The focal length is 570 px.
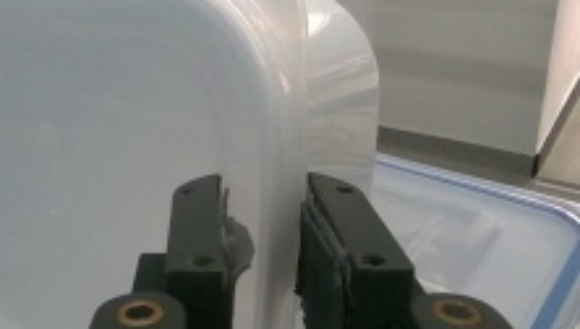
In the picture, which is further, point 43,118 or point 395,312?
point 43,118

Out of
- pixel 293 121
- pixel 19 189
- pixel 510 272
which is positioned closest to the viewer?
pixel 293 121

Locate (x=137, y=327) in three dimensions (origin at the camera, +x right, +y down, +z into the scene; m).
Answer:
(-0.017, 0.019, 0.062)

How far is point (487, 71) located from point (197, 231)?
170.1 cm

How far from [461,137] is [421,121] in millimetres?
124

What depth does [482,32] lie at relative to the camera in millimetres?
1616

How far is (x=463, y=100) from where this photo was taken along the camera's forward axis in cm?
174.7

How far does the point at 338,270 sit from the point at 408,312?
1.1 cm

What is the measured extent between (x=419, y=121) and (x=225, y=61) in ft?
5.91

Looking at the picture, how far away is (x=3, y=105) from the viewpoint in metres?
0.15

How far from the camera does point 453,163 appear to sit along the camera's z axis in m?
1.80

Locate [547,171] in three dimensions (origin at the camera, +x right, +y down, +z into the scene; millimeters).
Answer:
(740, 22, 1770)

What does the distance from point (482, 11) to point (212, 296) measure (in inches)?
64.77

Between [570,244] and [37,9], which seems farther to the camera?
[570,244]

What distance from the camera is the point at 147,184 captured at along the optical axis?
12.8 cm

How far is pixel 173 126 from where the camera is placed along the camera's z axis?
11.6 cm

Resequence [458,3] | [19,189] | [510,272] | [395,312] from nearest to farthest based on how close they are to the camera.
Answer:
[395,312]
[19,189]
[510,272]
[458,3]

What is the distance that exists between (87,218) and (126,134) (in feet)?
0.11

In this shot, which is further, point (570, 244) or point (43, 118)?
point (570, 244)

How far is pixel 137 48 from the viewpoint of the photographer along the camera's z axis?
113 millimetres

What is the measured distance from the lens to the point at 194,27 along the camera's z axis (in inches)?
4.00

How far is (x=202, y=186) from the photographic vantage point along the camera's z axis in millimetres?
100

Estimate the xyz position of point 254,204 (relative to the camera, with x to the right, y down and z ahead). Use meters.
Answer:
(-0.007, 0.007, 0.103)
